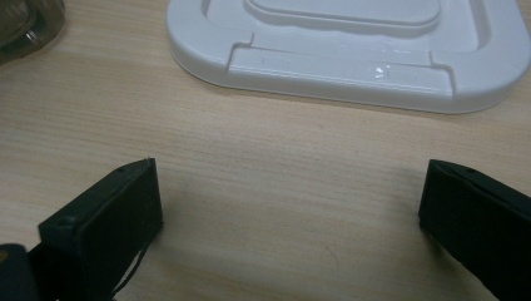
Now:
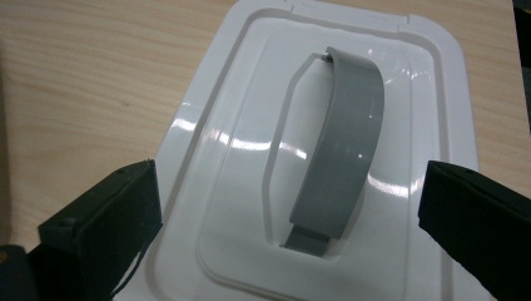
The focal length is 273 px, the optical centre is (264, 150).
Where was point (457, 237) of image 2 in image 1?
on the gripper
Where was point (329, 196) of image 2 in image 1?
out of view
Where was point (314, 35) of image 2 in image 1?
out of view
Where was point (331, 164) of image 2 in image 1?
out of view
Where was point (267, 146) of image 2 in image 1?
out of view
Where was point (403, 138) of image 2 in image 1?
out of view
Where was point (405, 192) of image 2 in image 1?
out of view
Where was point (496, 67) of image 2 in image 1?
out of view
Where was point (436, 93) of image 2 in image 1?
out of view
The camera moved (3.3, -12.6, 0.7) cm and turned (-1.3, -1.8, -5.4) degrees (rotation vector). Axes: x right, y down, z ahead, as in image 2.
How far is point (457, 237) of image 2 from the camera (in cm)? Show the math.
Match in image 1: it moves with the camera, so can't triangulate
Estimated depth ≈ 7.2 cm
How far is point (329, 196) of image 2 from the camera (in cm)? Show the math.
Match in image 1: out of view, so can't triangulate
Estimated depth ≈ 11.6 cm
